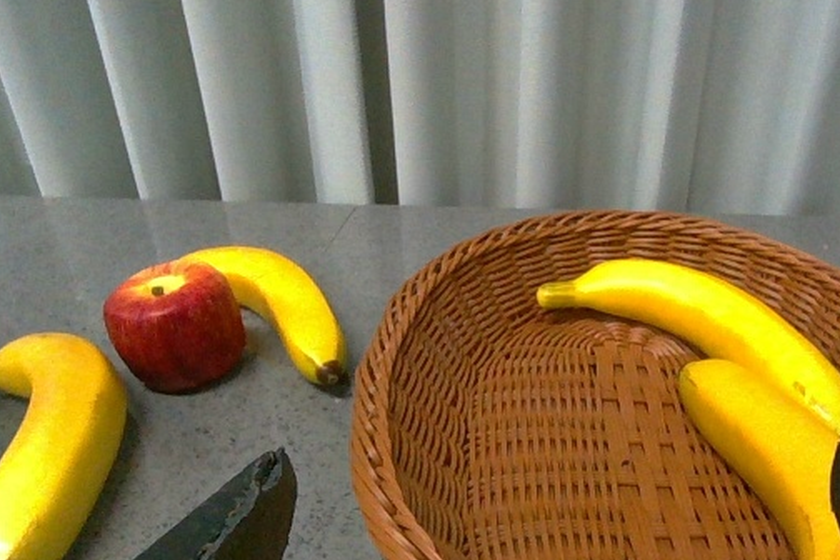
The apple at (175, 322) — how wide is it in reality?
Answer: about 0.066 metres
